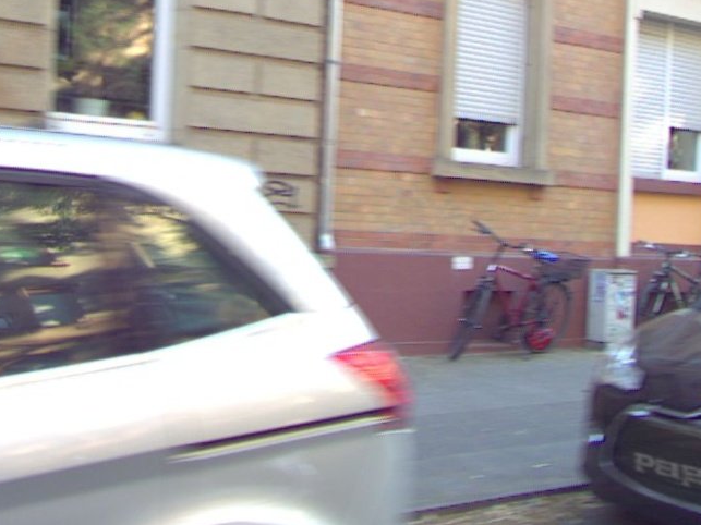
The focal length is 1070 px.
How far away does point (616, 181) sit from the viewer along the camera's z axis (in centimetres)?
1206

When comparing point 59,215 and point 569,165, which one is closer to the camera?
point 59,215

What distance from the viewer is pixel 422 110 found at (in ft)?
33.4

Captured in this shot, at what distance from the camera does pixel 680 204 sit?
13.2 m

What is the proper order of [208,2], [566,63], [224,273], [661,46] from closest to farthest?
[224,273], [208,2], [566,63], [661,46]

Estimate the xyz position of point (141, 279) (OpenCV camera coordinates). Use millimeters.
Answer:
(-452, 36, 2277)

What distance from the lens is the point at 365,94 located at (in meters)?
9.71

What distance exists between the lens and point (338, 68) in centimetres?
946

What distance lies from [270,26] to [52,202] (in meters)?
6.73

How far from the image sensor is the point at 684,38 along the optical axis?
13.1m

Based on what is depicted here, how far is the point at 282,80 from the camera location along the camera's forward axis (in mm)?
8891

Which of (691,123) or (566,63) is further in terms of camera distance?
(691,123)

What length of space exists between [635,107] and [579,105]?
1192mm

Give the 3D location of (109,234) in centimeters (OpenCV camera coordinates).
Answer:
(-51, -5, 222)

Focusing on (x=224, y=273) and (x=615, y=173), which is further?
(x=615, y=173)

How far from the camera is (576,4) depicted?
1151 cm

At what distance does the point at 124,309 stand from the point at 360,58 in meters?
7.59

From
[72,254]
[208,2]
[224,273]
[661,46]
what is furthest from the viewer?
[661,46]

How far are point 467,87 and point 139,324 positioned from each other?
8696mm

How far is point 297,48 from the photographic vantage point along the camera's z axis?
897cm

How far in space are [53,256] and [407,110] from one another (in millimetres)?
8214

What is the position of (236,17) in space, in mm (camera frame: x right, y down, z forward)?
(-926, -1886, 8529)

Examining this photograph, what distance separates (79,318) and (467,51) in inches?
352
